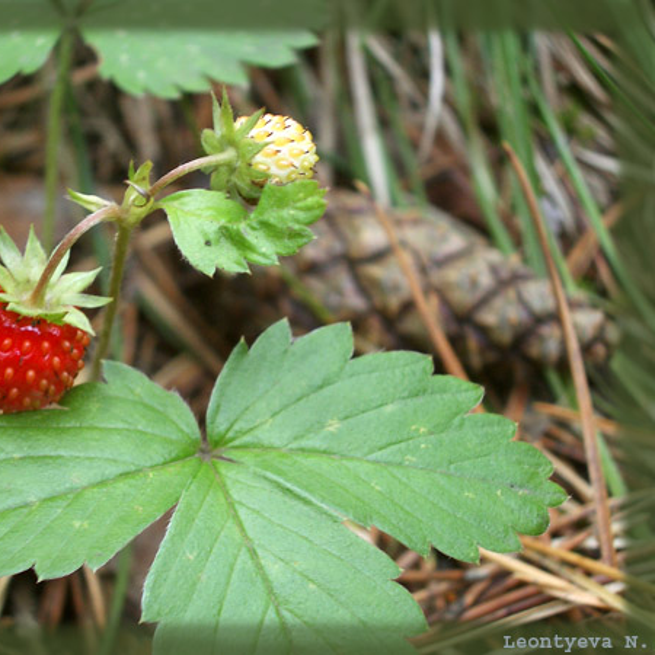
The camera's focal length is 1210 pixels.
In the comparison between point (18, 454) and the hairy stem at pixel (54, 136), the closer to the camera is point (18, 454).
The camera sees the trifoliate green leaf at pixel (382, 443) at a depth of 12.0 centimetres.
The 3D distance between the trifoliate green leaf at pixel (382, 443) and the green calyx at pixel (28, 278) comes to 3.8 centimetres.
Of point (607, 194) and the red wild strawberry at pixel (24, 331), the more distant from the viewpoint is point (607, 194).
